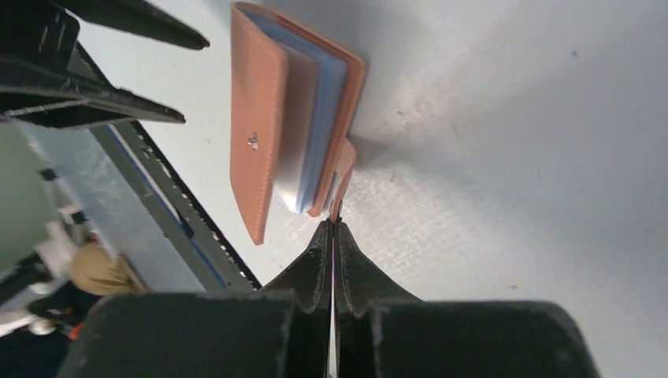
Figure out whether the surface at (263, 165) or the surface at (414, 250) is nearer the camera. Reply in plain English.
Answer: Comparing the surface at (414, 250) and the surface at (263, 165), the smaller distance from the camera belongs to the surface at (263, 165).
is the surface at (514, 338) further away than 15 mm from cam
Answer: yep
please estimate depth for the surface at (373, 153)
Reply in plain English.
Answer: Looking through the camera, the surface at (373, 153) is about 175 mm away.
For this image, determine the depth of the surface at (35, 19). Reply in plain English.
Answer: The estimated depth of the surface at (35, 19) from the camera is 162 mm.
how far away is the surface at (390, 91) from the camera in this shot
Reply in plain English.
Answer: Seen from the camera, the surface at (390, 91) lies at a depth of 154 mm.
Work out how far the surface at (430, 208) is from the camera's viewpoint. Reply in plain English.
Answer: The surface at (430, 208) appears at a camera distance of 167 mm.
